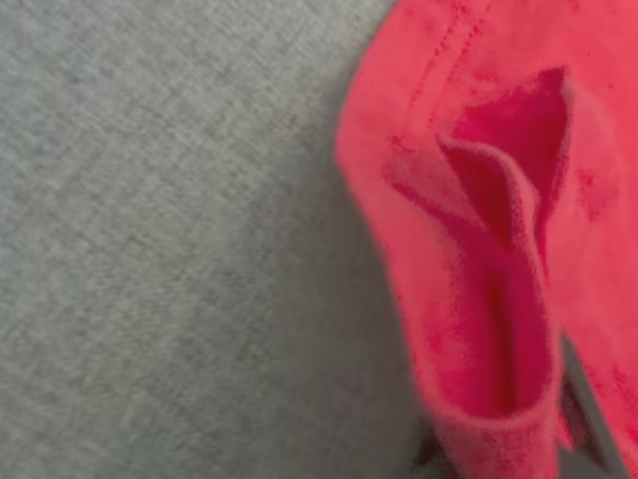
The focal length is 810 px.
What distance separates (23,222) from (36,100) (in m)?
0.020

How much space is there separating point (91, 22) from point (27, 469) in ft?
0.233

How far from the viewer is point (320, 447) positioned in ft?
0.420

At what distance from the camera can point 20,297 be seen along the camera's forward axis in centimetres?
11.7

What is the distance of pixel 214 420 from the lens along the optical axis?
0.122 m

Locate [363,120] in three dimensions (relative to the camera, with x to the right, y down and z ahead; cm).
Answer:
(0.9, -2.3, 15.4)

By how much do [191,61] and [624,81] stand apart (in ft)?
0.362

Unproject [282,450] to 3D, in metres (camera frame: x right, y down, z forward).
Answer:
(-0.005, 0.033, 0.125)

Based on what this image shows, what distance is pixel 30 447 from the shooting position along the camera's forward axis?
11.0cm

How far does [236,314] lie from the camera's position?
130mm

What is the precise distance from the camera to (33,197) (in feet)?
0.405

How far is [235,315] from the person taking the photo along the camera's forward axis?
0.130 meters

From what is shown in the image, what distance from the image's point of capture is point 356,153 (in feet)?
0.486

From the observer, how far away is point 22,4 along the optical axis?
0.442 feet

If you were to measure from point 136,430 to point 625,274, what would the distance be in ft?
0.329

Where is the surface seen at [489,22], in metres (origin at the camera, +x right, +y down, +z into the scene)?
(0.039, -0.050, 0.181)
